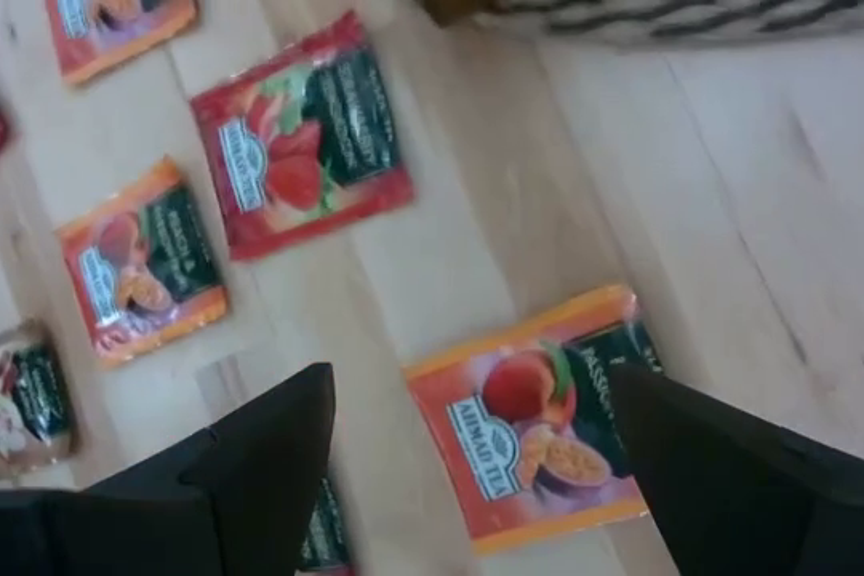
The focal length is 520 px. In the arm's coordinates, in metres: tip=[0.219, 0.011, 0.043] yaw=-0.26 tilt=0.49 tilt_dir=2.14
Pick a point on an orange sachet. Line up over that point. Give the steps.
Orange sachet: at (540, 420)
Where the gripper would land: (523, 345)
Gap right in the image: about 0.006 m
Gap up in the image: about -0.022 m
Image right, in the arm's axes = (cos(yaw), sin(yaw)) = (cos(-0.26), sin(-0.26)) = (0.966, -0.257)
Image up, in the arm's axes = (-sin(yaw), cos(yaw)) = (0.257, 0.966)
Move = gap right * image right + gap up * image up = 0.006 * (0.966, -0.257) + (-0.022) * (0.257, 0.966) = (0.000, -0.023) m
Target = tip + move = (0.219, 0.011) + (0.000, -0.023) = (0.219, -0.012) m
Distance to move = sqrt(0.000^2 + (-0.023)^2) = 0.023 m
Lined up before moving (within 0.02 m)? 0.023 >= 0.02, so no
